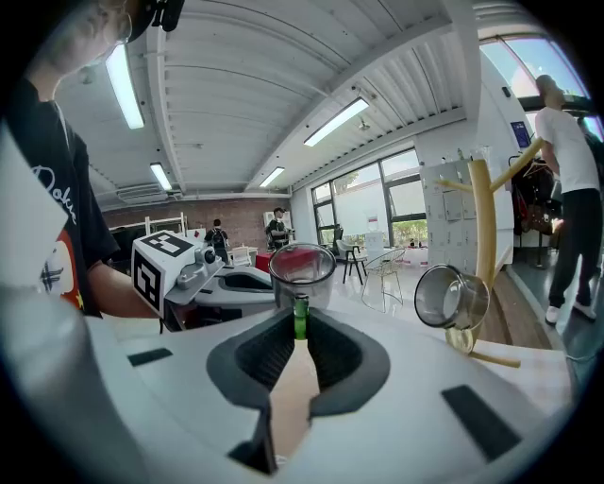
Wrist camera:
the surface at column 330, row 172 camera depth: 3.88 m.
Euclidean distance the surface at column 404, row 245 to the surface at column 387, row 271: 0.96 m.
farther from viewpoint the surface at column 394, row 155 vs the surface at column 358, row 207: The surface at column 358, row 207.
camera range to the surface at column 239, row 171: 3.46 m.
